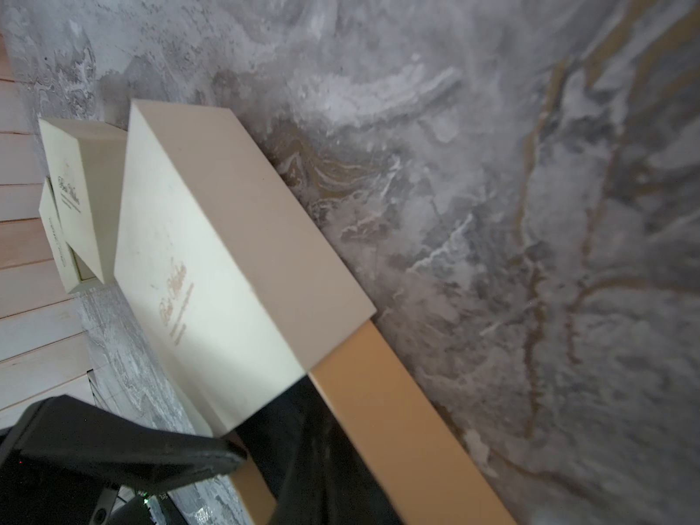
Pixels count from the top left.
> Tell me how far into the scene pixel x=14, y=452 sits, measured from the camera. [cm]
9.0 centimeters from the camera.
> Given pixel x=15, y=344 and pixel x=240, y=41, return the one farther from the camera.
Farther: pixel x=15, y=344
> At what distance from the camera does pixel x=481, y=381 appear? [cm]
I'd say 8.4 centimeters.
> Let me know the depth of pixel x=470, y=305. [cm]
I'd estimate 8.1 centimeters.
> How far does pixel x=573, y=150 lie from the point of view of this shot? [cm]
Estimated at 6.2 centimeters.
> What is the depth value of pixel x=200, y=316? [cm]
The depth is 9.3 centimeters.
